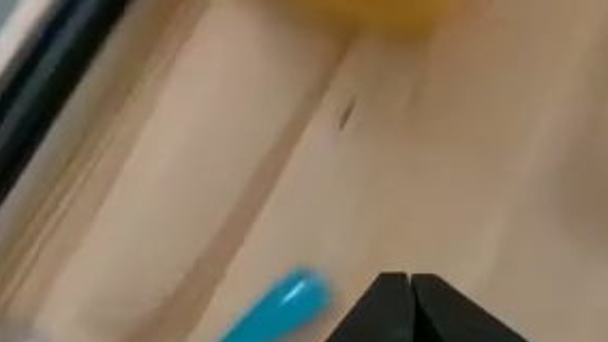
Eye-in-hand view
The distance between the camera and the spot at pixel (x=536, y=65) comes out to 266 millimeters.
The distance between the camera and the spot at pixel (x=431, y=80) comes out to 270 millimeters.
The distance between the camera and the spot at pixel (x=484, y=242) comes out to 252 millimeters.
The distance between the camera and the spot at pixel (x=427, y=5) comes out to 250 millimeters.
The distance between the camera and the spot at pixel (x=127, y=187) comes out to 272 millimeters.
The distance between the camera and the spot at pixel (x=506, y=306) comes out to 245 millimeters.
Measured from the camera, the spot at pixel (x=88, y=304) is 262 millimeters away.
